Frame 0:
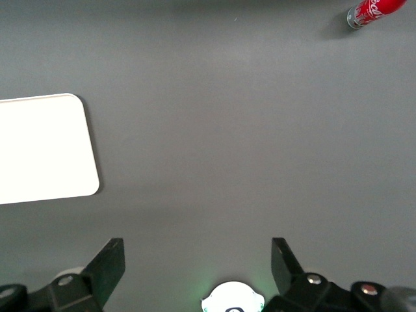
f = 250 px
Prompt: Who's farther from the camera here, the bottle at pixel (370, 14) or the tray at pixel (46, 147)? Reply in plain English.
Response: The tray.

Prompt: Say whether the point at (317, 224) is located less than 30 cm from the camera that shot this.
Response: nope

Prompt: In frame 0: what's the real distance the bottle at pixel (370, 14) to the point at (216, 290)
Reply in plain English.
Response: 78.4 cm or so.

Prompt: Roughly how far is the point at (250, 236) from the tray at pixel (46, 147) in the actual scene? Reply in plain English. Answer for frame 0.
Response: About 59.4 cm, straight-line.

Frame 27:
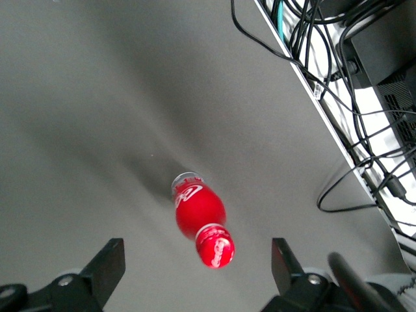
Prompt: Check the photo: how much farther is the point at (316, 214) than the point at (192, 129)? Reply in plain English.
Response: It's 6.1 cm farther away.

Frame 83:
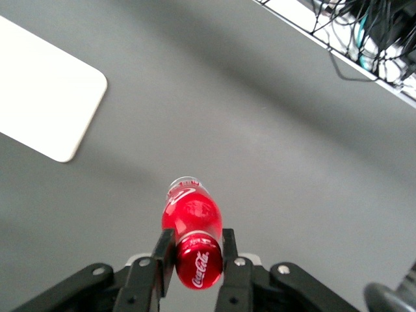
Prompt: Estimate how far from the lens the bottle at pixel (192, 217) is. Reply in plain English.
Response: Approximately 18.3 cm.

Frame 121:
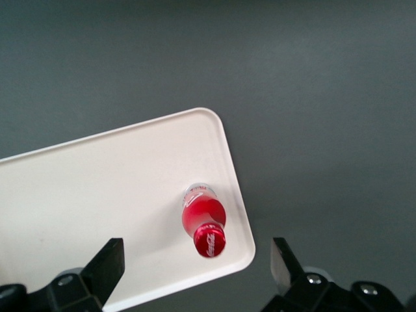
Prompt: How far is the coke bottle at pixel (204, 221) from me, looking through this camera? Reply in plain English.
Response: Estimated at 23.5 cm.

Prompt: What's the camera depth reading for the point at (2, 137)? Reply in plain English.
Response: Looks like 35.8 cm.

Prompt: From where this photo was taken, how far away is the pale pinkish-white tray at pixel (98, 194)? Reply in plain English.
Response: Depth: 37.6 cm.

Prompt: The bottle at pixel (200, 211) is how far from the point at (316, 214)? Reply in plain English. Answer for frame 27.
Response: Straight line: 26.6 cm.

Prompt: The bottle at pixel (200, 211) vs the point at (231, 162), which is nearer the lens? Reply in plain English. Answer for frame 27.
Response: It's the bottle at pixel (200, 211).

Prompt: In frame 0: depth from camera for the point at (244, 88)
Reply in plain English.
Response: 61.7 cm.

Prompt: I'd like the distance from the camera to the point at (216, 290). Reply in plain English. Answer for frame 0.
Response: I'd say 73.4 cm.

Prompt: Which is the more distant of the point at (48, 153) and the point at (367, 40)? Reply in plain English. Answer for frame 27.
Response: The point at (367, 40), it's more distant.

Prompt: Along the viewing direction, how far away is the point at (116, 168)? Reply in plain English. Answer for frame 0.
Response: 65.2 cm or so.

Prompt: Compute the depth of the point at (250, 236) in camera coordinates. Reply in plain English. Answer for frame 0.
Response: 70.6 cm.

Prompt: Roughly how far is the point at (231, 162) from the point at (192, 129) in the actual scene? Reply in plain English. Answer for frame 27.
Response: approx 7.5 cm

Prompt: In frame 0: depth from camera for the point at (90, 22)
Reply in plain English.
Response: Somewhere near 57.6 cm.

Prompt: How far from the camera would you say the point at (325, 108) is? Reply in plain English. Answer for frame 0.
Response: I'd estimate 63.3 cm.

